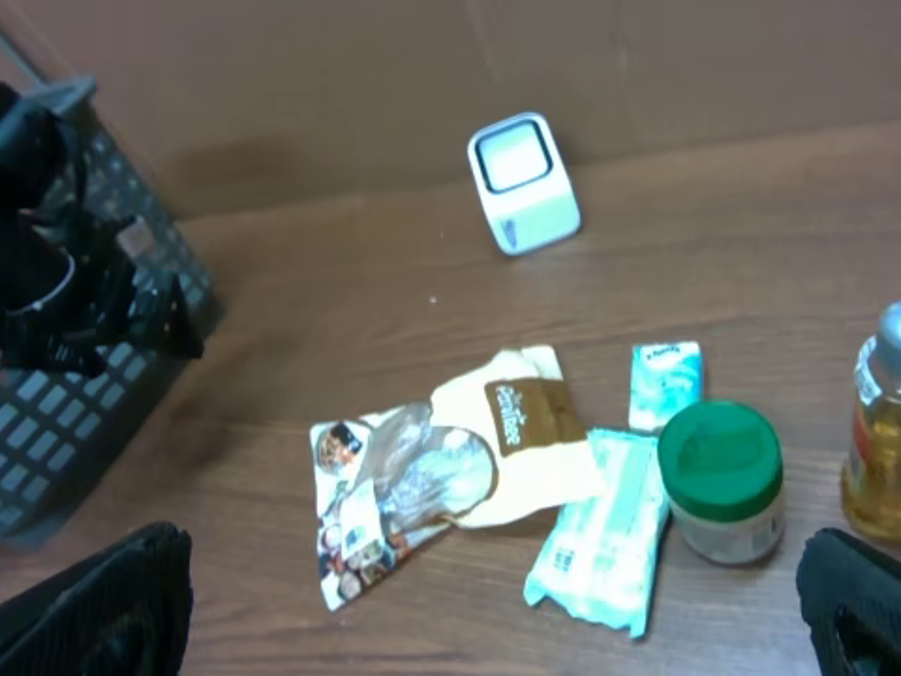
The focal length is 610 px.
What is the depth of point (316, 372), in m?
0.623
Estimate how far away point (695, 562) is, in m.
0.376
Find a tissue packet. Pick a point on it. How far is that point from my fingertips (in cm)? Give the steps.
Where the fingertips would meet: pixel (509, 559), depth ≈ 9.5 cm
Tissue packet: pixel (597, 560), depth ≈ 37.6 cm
Ahead = object depth - fingertip depth = 37.6 - 9.5 = 28.1 cm
Right of the fingertips ≈ 5.4 cm
Down from the fingertips ≈ 10.5 cm
Total distance = √(ahead² + right² + down²) = √(28.1² + 5.4² + 10.5²) = 30.5 cm
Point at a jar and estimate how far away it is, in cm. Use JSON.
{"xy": [717, 442], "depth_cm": 33.4}
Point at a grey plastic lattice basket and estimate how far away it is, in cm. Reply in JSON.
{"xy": [21, 430], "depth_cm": 54.8}
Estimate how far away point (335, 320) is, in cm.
67.2
